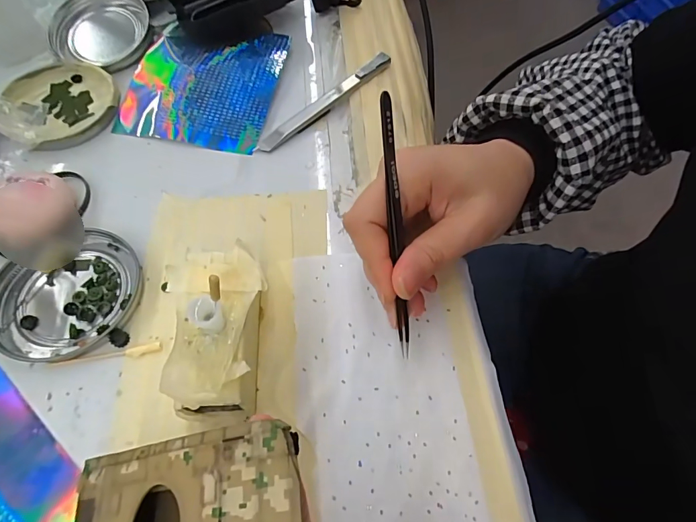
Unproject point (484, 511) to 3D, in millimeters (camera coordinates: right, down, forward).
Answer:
(64, 117, 189)

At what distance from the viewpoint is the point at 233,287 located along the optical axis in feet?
0.688

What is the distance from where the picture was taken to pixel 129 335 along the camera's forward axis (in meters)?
0.230

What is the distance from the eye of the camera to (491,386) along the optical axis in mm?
217

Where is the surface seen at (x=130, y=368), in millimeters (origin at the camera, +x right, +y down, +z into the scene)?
(-116, 57, 223)

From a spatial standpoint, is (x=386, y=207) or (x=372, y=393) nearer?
(x=386, y=207)

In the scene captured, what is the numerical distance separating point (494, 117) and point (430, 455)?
0.206m

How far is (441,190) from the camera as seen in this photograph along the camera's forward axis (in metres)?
0.204

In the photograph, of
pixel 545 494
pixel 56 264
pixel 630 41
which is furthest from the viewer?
pixel 545 494

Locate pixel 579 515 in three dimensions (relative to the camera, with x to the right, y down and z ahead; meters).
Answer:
(0.202, 0.222, 0.349)

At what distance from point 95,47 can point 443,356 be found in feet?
1.249

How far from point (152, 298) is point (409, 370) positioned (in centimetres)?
15.4

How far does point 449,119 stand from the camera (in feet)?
6.324

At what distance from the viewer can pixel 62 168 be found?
0.285 metres

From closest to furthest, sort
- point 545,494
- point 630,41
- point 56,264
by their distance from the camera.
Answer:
point 56,264 < point 630,41 < point 545,494

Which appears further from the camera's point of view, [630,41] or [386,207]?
[630,41]

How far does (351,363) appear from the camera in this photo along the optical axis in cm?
22.4

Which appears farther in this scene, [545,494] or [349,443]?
[545,494]

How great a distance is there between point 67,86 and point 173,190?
13.8 cm

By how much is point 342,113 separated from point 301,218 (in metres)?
0.098

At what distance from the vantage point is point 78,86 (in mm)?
323

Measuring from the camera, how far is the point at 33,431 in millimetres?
208

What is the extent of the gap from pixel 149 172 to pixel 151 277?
83 mm
